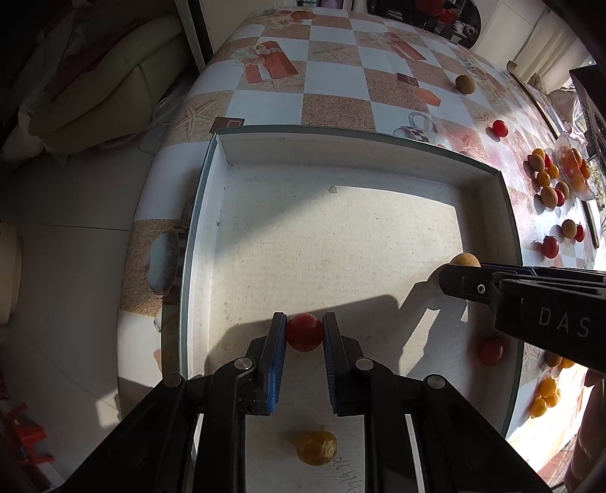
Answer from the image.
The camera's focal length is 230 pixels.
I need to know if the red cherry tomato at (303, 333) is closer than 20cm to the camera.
yes
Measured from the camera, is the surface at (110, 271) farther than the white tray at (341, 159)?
yes
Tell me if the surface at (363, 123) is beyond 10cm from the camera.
yes
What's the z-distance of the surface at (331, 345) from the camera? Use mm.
Maybe 91mm.
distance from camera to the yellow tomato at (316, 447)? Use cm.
9.7cm or so.
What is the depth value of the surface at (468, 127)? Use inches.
6.9in from the camera.
